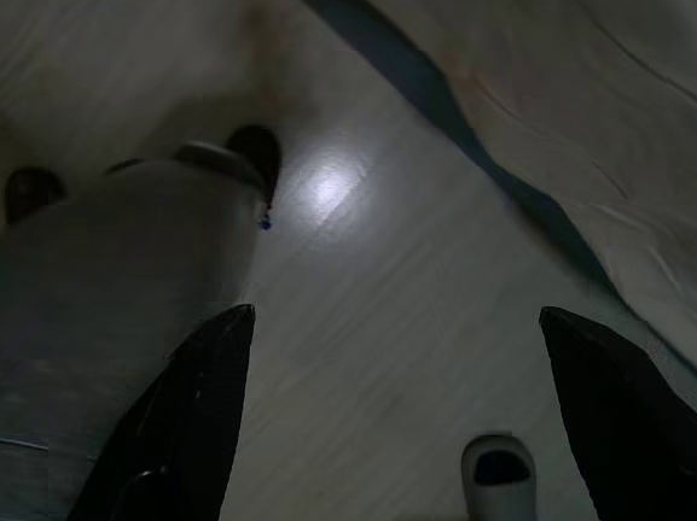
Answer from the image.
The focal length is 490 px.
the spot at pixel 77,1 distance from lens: 21.4 in.
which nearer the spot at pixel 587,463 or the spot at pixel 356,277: The spot at pixel 587,463.
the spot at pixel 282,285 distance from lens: 25.4 in.
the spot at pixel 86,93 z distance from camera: 22.4 in.
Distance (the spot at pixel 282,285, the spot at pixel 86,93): 12.7 in.
